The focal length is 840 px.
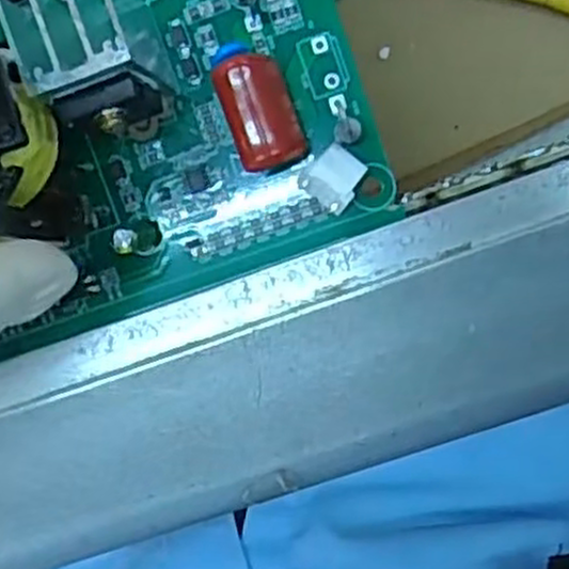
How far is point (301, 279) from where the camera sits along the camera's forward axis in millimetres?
179

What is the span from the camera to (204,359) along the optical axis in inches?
7.00

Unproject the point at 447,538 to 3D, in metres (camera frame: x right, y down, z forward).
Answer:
(0.060, 0.094, 0.308)

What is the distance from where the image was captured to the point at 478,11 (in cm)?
27.4

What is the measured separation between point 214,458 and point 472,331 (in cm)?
6.1

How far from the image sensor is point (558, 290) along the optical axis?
0.17 m

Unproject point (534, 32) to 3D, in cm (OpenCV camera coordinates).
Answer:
(8.1, -8.2, 27.3)

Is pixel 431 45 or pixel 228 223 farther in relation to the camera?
pixel 431 45

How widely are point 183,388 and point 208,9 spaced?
81 millimetres

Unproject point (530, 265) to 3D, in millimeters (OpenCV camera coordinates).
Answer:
(50, -4, 169)

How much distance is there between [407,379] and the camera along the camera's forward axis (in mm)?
173

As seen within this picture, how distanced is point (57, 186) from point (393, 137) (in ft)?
0.46

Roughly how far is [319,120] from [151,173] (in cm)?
3.9

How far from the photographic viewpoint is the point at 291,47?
0.595 feet

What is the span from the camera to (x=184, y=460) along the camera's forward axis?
180mm

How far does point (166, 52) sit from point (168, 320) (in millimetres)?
58

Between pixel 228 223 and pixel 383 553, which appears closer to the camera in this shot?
pixel 228 223

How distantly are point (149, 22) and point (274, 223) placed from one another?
0.05 m

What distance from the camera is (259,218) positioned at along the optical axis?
0.18 m

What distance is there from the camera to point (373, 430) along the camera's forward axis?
0.573 ft

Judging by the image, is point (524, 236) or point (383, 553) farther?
point (383, 553)
